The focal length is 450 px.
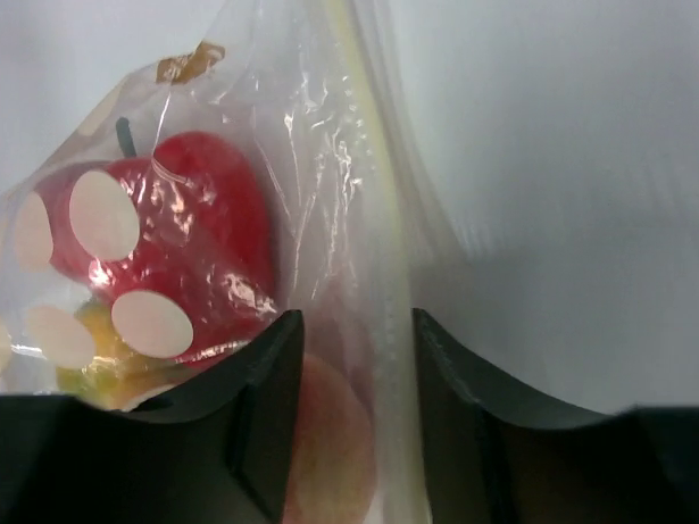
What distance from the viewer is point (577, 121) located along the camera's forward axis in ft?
0.359

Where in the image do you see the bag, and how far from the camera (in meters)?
(279, 127), 0.164 meters

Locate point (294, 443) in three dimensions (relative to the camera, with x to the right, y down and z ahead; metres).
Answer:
(-0.015, 0.051, 0.124)

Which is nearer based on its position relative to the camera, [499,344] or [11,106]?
[499,344]

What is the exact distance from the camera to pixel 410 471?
5.52 inches

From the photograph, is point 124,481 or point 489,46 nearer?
point 124,481

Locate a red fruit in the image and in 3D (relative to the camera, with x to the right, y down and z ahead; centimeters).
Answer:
[205, 218], at (-4.5, -1.4, 14.0)

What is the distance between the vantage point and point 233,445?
0.251ft

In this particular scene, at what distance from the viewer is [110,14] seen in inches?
10.07

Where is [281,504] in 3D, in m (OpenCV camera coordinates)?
(-0.018, 0.063, 0.114)

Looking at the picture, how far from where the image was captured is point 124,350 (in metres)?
0.147

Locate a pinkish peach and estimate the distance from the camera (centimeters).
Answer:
(330,447), 12.4 centimeters

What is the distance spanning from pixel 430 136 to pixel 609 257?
61 mm

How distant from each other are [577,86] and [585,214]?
0.031m

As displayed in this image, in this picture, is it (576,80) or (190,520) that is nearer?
(190,520)

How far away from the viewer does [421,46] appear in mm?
134

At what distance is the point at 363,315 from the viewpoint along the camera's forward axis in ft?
0.501

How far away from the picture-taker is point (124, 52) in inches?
9.93

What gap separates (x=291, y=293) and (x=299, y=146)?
0.175 feet

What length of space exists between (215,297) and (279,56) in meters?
0.093
